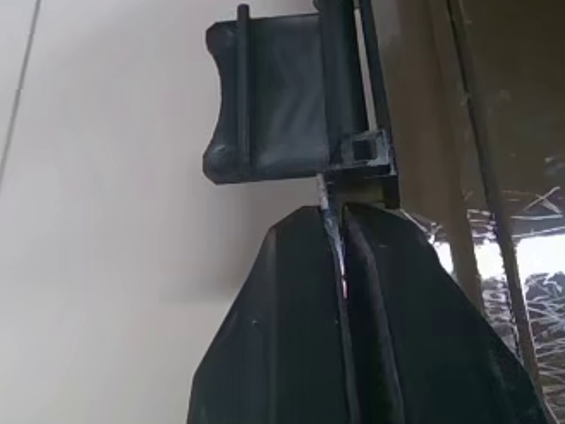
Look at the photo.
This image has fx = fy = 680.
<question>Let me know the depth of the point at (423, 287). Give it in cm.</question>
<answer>7.4 centimetres</answer>
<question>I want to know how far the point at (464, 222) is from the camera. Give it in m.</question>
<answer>0.108 metres</answer>
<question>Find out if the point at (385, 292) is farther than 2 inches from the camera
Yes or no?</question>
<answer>yes</answer>
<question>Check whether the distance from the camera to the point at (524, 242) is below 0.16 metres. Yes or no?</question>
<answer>yes</answer>
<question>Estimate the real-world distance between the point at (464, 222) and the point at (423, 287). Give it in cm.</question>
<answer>3.7 centimetres</answer>
